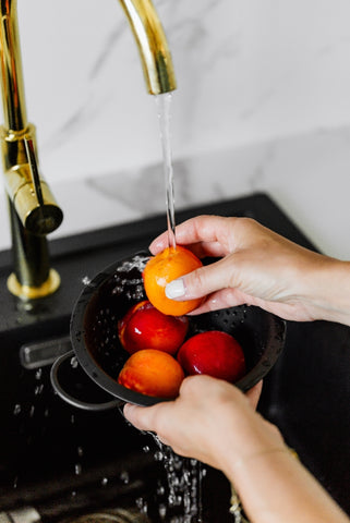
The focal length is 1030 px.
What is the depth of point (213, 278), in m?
0.941
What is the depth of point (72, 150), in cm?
124.6
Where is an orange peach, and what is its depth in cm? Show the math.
Pixel: (168, 274)
Edge pixels: (167, 313), (172, 247)
Apparent span = √((172 - 167)² + (313 - 247)²) = 66 px
Real span ≈ 6.2 cm
Depth = focal length · real span / apparent span = 1030 · 6.2 / 66 = 96.8 cm
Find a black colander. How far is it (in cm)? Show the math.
Pixel: (112, 355)
Edge pixels: (71, 340), (285, 329)
Apparent span = √((285 - 71)² + (340 - 329)²) = 214 px
Real span ≈ 20.2 cm
Depth = focal length · real span / apparent span = 1030 · 20.2 / 214 = 97.2 cm
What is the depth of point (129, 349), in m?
0.995
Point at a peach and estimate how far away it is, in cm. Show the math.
Pixel: (152, 329)
Edge pixels: (118, 326), (185, 332)
Apparent span = √((185 - 118)² + (332 - 326)²) = 67 px
Real span ≈ 6.5 cm
Depth = focal length · real span / apparent span = 1030 · 6.5 / 67 = 99.9 cm
